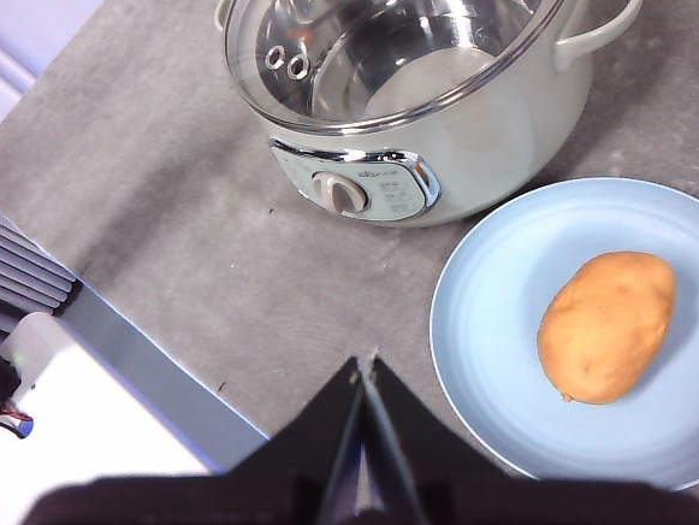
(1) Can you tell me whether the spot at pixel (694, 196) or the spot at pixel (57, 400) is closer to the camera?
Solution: The spot at pixel (694, 196)
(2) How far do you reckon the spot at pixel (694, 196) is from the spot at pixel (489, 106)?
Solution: About 6.5 in
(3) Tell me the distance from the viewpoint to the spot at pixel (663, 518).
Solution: About 2.1 in
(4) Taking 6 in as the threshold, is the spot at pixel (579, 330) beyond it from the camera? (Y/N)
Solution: Y
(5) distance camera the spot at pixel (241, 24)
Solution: About 15.8 in
